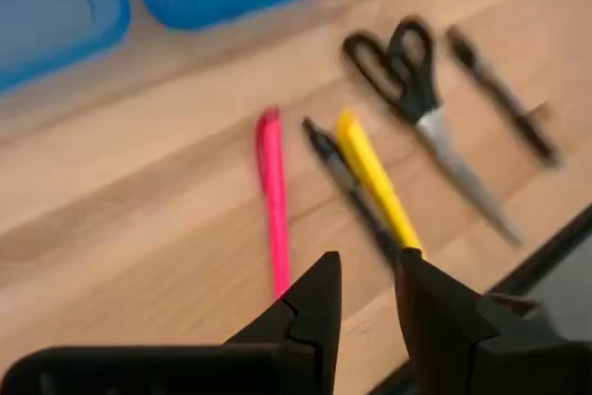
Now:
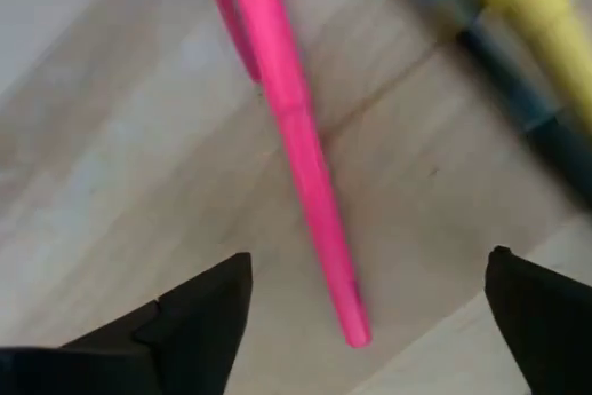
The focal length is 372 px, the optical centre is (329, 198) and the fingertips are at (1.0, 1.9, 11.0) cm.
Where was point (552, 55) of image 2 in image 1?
[385, 207]
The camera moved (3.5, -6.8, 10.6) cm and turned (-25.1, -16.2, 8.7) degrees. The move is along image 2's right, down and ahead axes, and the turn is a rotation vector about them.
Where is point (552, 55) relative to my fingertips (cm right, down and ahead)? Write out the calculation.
Match in image 1: (385, 207)
Lens distortion: small
With the camera's turn undone = (385, 207) rotated by (25.1, 16.2, -8.7) degrees = (501, 6)
Shift in x = 501 - 552 = -51 px
Pixels from centre = 501 - 329 = 172 px
Depth = (focal length * move right - pixels from centre * move ahead) / shift = (372 * 3.5 - 172 * 10.6) / (-51) = (1302 - 1823.2) / (-51) = -521.2 / (-51) = 10.2 cm
Right of the camera = (x - centre x) * depth / focal length = (552 - 329) * 10.2 / 372 = 6.1 cm
Down from the camera = (y - centre y) * depth / focal length = (55 - 198) * 10.2 / 372 = -3.9 cm
From the fingertips = (right, down, depth) - fingertips = (6.1, -3.9, 10.2) - (1.0, 1.9, 11.0) = (5.1, -5.8, -0.8) cm
Would the fingertips close on that exact spot? no
